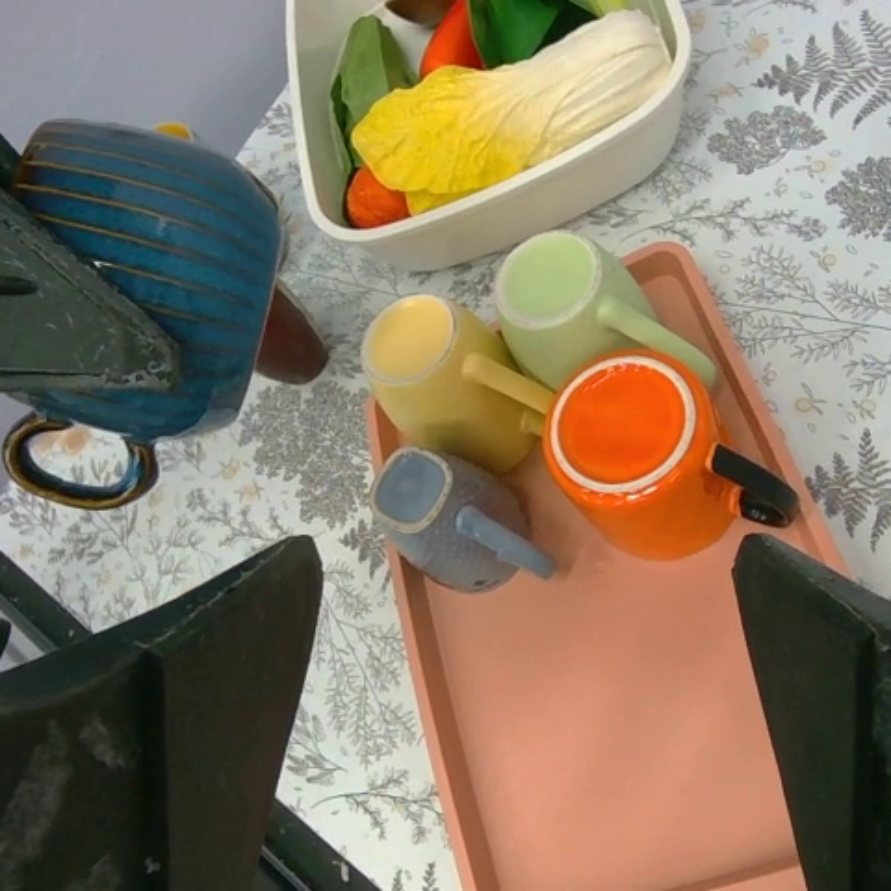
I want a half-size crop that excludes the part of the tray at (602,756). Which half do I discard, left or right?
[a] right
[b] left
a
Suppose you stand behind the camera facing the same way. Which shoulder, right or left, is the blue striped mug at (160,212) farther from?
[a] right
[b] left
a
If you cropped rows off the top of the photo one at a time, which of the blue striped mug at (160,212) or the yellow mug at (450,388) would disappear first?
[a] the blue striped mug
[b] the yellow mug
a
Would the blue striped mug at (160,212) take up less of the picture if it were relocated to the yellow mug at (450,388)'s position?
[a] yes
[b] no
a
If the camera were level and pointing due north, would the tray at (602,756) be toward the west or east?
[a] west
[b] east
b
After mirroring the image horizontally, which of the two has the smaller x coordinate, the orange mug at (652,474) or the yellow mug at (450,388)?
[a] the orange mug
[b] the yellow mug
a
